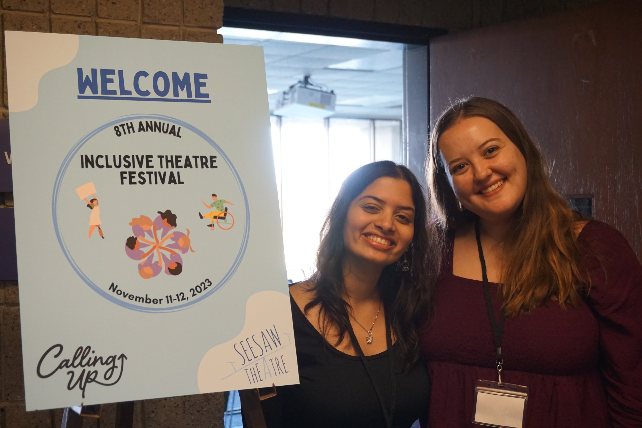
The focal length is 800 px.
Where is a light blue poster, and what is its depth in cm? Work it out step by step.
Pixel: (144, 219)
Opposite edges: (118, 39), (169, 396)
Span in pixels = √((169 − 118)² + (396 − 39)²) = 361 px
True span ≈ 61.3 cm
Distance from the camera = focal length × true span ÷ span in pixels = 800 × 61.3 ÷ 361 = 135.8 cm
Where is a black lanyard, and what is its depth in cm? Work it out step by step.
Pixel: (489, 303)
Opposite edges: (476, 220), (501, 380)
Span in pixels = √((501 − 476)² + (380 − 220)²) = 162 px
True span ≈ 30.7 cm
Distance from the camera = focal length × true span ÷ span in pixels = 800 × 30.7 ÷ 162 = 151.6 cm
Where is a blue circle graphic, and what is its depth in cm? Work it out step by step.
Pixel: (82, 273)
Opposite edges: (65, 158), (232, 273)
Span in pixels = √((232 − 65)² + (273 − 158)²) = 203 px
True span ≈ 34.1 cm
Distance from the camera = focal length × true span ÷ span in pixels = 800 × 34.1 ÷ 203 = 134.4 cm
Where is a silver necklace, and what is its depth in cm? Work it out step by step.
Pixel: (368, 331)
Opposite edges: (348, 297), (371, 343)
Span in pixels = √((371 − 348)² + (343 − 297)²) = 51 px
True span ≈ 10.5 cm
Distance from the camera = focal length × true span ÷ span in pixels = 800 × 10.5 ÷ 51 = 164.7 cm
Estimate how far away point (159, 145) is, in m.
1.388
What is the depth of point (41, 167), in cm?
132.4
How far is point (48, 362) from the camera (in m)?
1.293
